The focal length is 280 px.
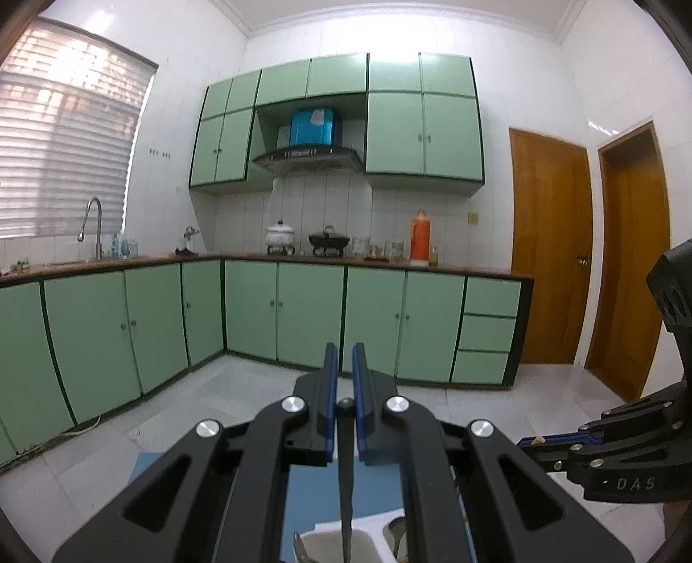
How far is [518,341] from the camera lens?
145.9 centimetres

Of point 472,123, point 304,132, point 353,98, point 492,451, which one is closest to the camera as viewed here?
point 492,451

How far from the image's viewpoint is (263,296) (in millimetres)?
1828

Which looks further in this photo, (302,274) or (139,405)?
(302,274)

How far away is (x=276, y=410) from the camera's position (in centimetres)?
7.5

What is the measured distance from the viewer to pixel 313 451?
65mm

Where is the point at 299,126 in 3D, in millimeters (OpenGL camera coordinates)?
(-361, 1212, -1877)

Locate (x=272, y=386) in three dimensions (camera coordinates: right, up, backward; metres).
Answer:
(-0.457, -0.652, -1.582)

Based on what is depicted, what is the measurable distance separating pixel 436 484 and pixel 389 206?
2.168 meters

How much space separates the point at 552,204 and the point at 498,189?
21.15 inches

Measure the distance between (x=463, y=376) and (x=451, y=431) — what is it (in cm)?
175.4

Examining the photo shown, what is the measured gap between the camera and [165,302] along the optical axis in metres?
1.334

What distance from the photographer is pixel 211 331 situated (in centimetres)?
180.1

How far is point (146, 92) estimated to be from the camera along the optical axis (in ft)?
4.183

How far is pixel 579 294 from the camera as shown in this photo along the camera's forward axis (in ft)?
5.859

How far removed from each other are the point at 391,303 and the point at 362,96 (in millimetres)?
1469

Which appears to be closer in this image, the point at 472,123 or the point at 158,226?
the point at 472,123

